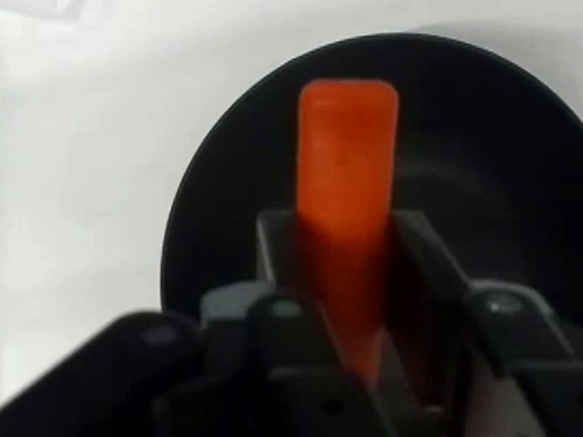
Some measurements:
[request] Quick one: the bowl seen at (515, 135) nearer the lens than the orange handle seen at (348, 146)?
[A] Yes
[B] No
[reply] [B]
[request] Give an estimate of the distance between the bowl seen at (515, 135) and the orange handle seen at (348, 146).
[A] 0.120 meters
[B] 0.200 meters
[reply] [B]
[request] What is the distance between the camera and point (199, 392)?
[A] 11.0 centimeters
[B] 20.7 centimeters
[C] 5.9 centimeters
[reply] [A]
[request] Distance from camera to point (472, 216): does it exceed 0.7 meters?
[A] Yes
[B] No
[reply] [B]
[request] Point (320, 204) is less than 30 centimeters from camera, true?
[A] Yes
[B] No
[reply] [A]
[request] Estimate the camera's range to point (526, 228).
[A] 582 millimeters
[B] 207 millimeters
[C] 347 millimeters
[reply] [C]
